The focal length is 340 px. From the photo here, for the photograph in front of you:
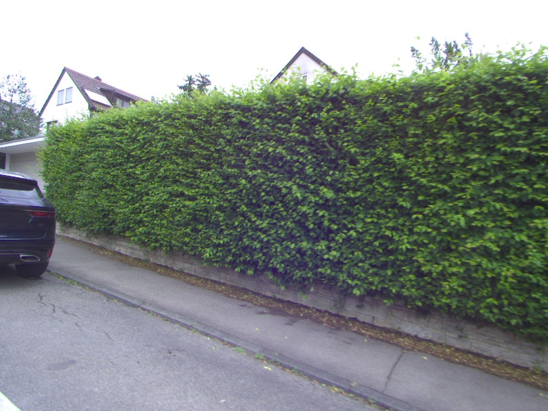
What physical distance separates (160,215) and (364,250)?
13.3 ft

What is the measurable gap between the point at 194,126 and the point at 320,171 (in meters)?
2.62

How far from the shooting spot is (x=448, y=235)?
3.99 metres

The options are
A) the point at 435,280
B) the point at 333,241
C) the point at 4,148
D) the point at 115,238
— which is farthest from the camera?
the point at 4,148

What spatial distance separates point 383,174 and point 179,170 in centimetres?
360

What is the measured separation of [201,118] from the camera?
5.64m

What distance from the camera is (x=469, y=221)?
3.82 meters

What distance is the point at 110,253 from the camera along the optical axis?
7917 mm

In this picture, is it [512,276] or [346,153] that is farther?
[346,153]

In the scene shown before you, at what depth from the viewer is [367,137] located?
4473mm

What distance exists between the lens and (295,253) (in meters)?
4.88

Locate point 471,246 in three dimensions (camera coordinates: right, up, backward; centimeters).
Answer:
(220, -44, -374)

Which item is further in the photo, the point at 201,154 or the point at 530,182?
the point at 201,154

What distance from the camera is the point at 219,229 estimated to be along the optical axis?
5.80 meters

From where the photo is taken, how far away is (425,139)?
13.5ft

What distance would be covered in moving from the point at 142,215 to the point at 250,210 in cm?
264

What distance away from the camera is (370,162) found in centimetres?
437

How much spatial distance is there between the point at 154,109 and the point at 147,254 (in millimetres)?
3000

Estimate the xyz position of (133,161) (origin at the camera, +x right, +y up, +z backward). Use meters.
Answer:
(-2.88, 0.86, -6.99)

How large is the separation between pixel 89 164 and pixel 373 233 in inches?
261

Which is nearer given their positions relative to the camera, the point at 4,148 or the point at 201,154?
the point at 201,154

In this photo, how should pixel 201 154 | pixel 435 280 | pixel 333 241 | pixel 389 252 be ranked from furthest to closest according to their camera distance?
1. pixel 201 154
2. pixel 333 241
3. pixel 389 252
4. pixel 435 280

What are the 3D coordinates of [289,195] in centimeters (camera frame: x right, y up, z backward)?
(24, 14, -504)
